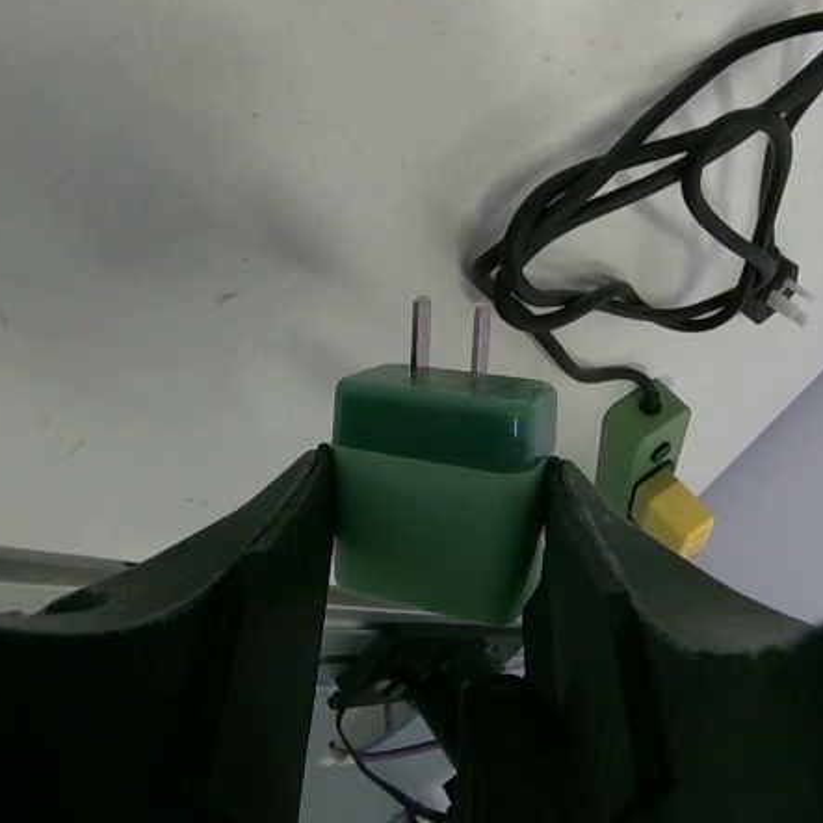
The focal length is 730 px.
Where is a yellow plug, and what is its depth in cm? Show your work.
Pixel: (667, 511)
Edge pixels: (640, 483), (703, 547)
Span in pixels = √((703 - 640)² + (547 - 483)²) = 90 px
Physical span ≈ 5.5 cm
Distance = focal length · physical span / span in pixels = 730 · 5.5 / 90 = 44.6 cm
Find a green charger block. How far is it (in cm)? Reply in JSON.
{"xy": [444, 450], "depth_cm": 13.6}
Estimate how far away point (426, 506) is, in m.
0.138
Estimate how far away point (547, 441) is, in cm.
14.6
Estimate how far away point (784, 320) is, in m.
0.519
